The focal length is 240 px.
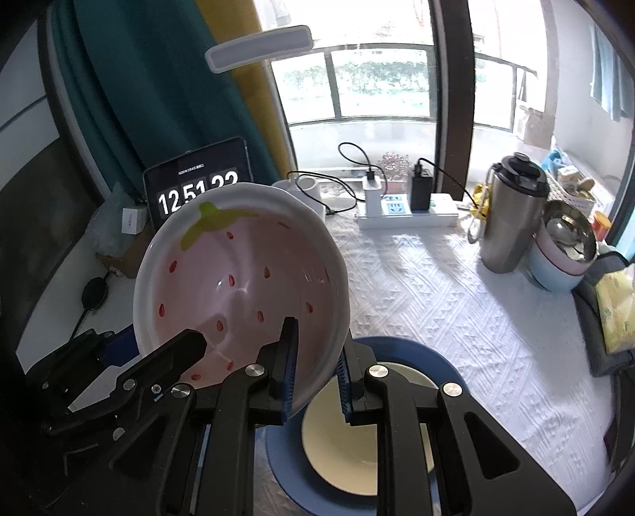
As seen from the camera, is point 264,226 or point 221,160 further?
point 221,160

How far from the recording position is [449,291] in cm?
30.9

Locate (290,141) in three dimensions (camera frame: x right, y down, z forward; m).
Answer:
(-0.046, -0.234, 0.447)

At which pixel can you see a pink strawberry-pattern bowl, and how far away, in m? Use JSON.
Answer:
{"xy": [242, 286], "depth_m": 0.157}

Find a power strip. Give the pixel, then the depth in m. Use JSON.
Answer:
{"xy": [404, 210], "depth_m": 0.406}

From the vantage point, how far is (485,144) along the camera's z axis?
138.6 centimetres

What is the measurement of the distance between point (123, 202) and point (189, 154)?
188mm

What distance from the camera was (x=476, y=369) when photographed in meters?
0.224

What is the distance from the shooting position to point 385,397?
0.218ft

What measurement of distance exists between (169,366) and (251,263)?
3.24 inches

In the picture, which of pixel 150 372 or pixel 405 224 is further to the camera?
pixel 405 224

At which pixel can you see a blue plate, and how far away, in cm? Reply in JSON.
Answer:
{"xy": [412, 353], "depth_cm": 19.1}

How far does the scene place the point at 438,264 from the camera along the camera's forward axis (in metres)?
0.345

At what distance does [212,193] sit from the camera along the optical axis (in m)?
0.124

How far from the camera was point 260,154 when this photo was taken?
439mm

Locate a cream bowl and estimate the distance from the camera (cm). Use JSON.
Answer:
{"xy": [341, 449], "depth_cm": 18.0}

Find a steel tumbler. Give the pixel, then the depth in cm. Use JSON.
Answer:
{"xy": [511, 214], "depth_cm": 23.5}

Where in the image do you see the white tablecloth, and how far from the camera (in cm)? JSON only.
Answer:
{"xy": [456, 302], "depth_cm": 29.4}

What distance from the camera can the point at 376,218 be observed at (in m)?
0.410

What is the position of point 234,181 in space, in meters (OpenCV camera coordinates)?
(-0.156, -0.154, 0.448)

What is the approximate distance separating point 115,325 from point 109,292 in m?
0.119

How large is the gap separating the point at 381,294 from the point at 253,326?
22.4cm

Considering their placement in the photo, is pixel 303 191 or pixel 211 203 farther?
pixel 303 191
